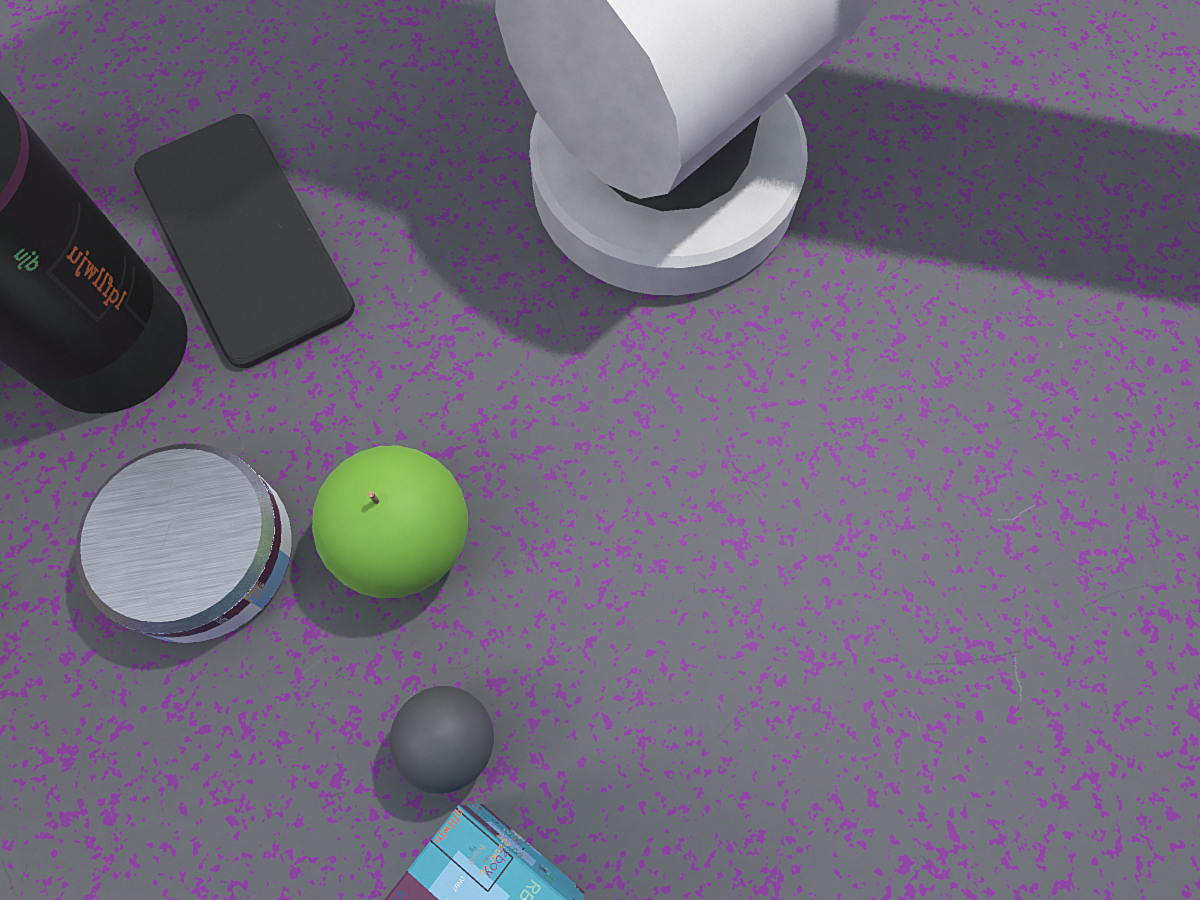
### Tell me the distance from the viewpoint to the phone located at (243, 240). Answer in m.
~0.492 m.

### Find the depth of the can located at (183, 544). Answer in m.
~0.410 m.

### Need to know if the point at (571, 66) is further from the camera than the point at (763, 123). Yes or no?
No.

### what depth is the ball located at (441, 739) at
Answer in m.
~0.377 m.

### I need to know which of the point at (594, 257) and the point at (13, 196) is farther from the camera.
The point at (594, 257).

### Camera-wise, the point at (621, 791) or the point at (392, 45), which is closer?
The point at (621, 791).

